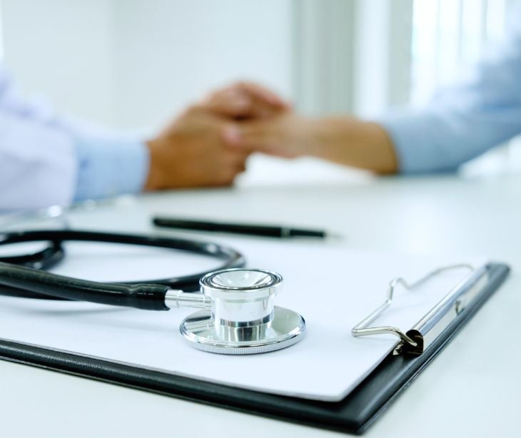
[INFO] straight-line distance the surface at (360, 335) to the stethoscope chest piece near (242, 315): 5.1 centimeters
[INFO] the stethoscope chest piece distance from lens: 40.8 centimeters
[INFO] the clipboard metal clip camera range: 42.5 centimeters
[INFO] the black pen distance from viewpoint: 60.1 centimeters
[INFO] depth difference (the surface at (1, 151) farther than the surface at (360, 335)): 27.8 centimeters
